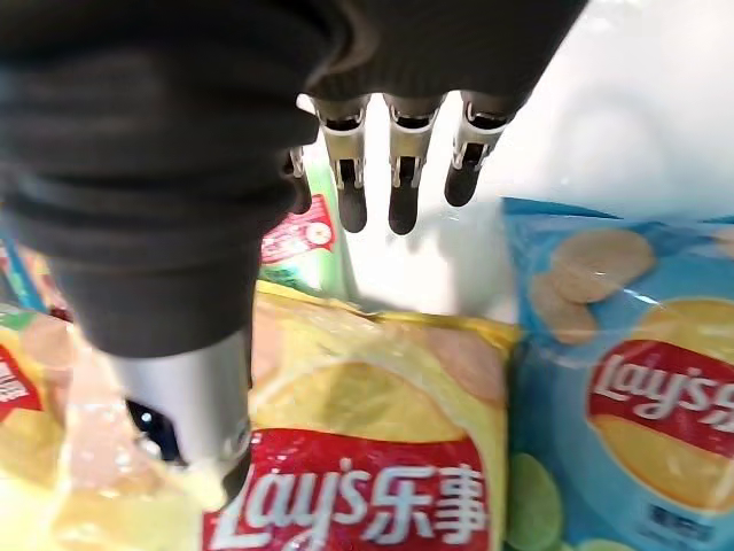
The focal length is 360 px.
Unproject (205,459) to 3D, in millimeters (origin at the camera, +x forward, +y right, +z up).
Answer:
(74, -29, -34)

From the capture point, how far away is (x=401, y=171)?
5.68 inches

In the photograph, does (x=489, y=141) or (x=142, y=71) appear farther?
(x=489, y=141)

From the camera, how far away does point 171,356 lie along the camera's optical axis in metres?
0.06

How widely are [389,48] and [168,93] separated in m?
0.04

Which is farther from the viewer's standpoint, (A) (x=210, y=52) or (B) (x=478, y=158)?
(B) (x=478, y=158)

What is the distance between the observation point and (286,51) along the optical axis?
50 millimetres

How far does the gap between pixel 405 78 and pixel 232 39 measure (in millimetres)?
39

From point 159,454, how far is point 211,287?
37 mm

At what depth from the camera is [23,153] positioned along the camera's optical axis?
4.3 cm

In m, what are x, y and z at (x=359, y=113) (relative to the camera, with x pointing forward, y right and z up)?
(0.120, 0.003, 0.059)

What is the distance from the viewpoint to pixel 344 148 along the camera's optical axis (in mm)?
135

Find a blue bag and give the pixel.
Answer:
(619,389)

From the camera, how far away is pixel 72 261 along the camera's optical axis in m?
0.05

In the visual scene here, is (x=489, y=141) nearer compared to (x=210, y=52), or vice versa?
(x=210, y=52)

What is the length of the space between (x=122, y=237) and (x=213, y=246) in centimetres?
1.2

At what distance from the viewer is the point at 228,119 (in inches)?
1.88

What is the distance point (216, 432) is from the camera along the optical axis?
7.3 centimetres
